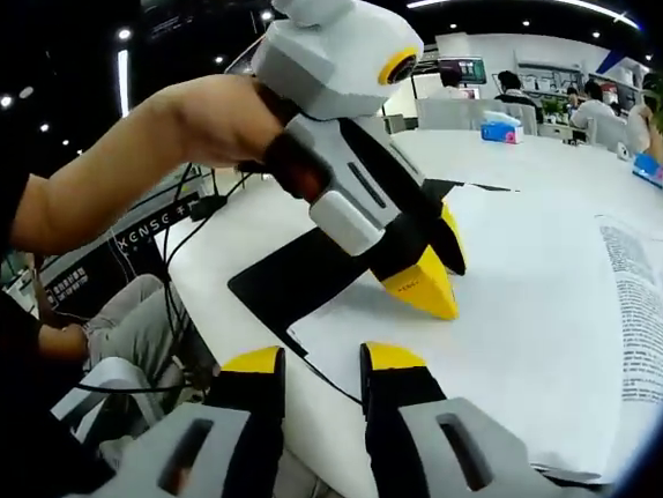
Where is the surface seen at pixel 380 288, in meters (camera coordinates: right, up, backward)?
(0.034, -0.027, -0.163)

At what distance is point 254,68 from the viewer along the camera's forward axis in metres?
0.09

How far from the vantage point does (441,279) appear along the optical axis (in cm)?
11.6

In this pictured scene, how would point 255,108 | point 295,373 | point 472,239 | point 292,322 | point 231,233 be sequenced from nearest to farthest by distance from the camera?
point 255,108
point 295,373
point 292,322
point 472,239
point 231,233

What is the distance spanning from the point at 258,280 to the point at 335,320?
9.4cm

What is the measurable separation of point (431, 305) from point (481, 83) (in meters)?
3.35

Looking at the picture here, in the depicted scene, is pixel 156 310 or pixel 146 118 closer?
pixel 146 118

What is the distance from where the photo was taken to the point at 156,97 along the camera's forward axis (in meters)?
0.10

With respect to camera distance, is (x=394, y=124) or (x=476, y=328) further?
(x=394, y=124)

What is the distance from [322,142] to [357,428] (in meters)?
0.13

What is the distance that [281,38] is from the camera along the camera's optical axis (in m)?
0.08

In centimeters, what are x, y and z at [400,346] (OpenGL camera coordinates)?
(3.6, -5.1, -11.6)

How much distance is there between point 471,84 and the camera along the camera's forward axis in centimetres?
215.5

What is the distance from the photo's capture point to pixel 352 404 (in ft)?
0.32

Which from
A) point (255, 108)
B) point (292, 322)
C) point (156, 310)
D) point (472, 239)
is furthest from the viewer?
point (156, 310)

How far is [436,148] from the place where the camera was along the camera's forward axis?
0.57 metres

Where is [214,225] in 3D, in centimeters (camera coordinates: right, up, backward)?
(-20.2, 3.9, -38.5)

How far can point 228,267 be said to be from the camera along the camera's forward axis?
0.797ft

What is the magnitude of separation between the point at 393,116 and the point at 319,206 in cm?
622.9

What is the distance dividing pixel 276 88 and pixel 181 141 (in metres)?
0.07

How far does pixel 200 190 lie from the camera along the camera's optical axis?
1541 millimetres

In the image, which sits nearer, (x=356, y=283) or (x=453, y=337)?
(x=453, y=337)

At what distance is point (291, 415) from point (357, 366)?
4.2 cm
